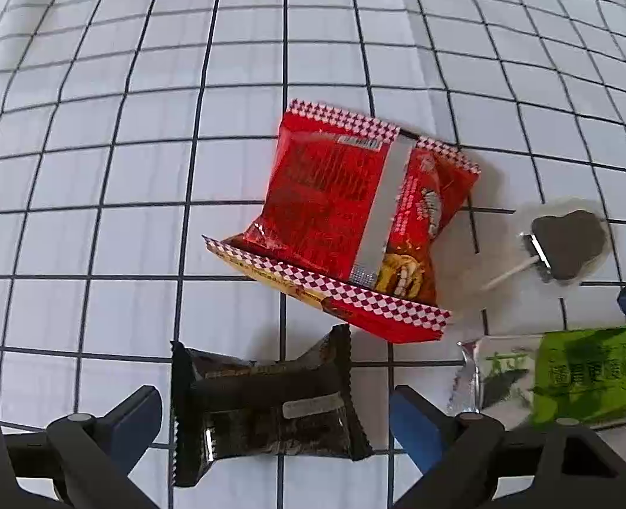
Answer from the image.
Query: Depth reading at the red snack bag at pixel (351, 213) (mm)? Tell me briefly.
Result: Approximately 176 mm.
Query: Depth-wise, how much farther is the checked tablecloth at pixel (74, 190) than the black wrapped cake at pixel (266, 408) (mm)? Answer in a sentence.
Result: The gap is 60 mm.
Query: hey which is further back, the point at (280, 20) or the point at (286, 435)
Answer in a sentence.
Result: My answer is the point at (280, 20).
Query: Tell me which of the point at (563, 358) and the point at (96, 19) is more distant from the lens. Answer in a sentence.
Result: I'd go with the point at (96, 19).
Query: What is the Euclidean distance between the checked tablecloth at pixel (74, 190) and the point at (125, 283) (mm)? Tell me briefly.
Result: Somewhere around 65 mm.
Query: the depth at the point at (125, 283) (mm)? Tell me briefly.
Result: Maybe 196 mm.
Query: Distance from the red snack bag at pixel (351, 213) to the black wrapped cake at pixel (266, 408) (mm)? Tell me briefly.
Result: Around 82 mm, point to point.
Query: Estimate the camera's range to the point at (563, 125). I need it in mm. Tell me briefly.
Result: Close to 244 mm.
